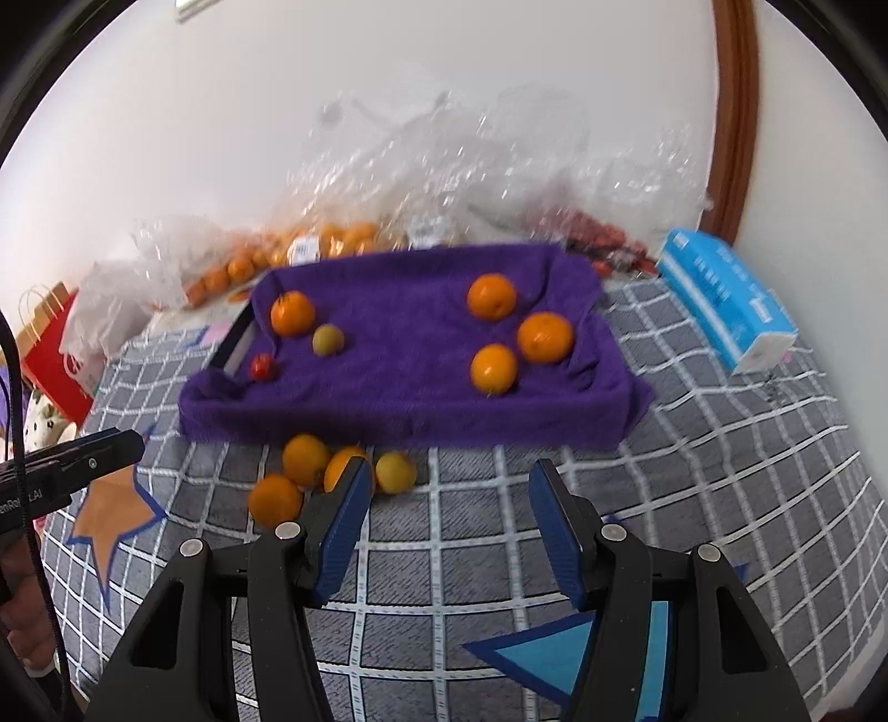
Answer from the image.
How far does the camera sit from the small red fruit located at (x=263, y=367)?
10 in
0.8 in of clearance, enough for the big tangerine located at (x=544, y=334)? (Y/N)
N
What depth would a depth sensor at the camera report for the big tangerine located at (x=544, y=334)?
9 in
